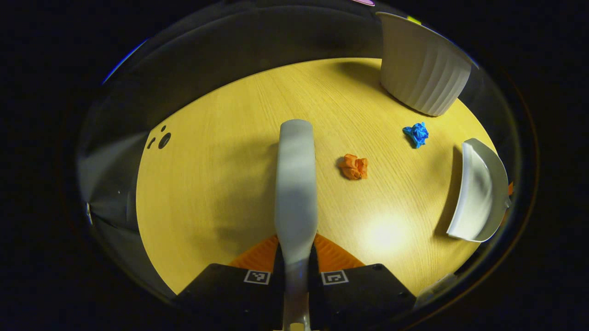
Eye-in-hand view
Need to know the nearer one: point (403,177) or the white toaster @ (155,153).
The camera can't see the white toaster from here.
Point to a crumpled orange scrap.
(354,166)
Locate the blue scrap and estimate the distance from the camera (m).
(417,134), 0.165 m
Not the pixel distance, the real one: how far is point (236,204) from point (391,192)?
They're about 0.207 m apart.
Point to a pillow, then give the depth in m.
I'd need a view that shows the pillow, and this one doesn't.
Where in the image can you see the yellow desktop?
(221,184)
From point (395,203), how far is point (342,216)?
About 0.076 m, straight-line.
